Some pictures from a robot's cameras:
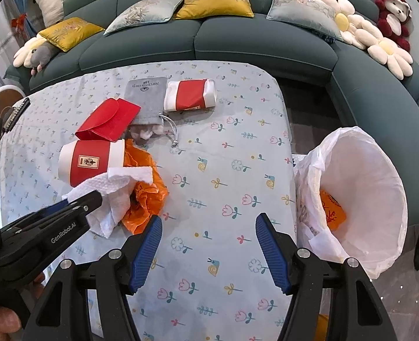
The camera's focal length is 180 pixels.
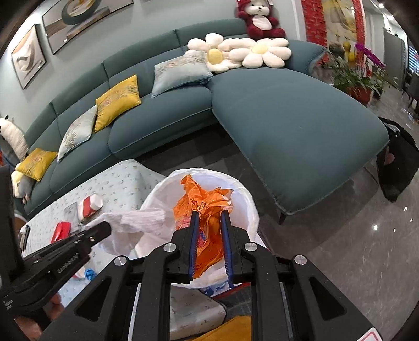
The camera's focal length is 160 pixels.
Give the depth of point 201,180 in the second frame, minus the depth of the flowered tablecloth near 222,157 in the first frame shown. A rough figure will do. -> 12cm
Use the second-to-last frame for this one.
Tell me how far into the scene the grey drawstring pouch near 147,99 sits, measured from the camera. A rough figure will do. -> Approximately 27cm
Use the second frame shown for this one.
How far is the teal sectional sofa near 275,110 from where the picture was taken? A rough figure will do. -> Approximately 58cm
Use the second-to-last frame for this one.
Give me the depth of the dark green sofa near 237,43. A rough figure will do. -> Approximately 65cm
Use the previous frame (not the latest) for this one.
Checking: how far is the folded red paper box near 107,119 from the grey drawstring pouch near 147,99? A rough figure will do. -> Approximately 8cm
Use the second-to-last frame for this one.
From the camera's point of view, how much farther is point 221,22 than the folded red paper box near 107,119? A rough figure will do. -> Approximately 45cm
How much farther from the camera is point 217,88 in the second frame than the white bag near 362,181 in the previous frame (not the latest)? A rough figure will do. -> 57cm
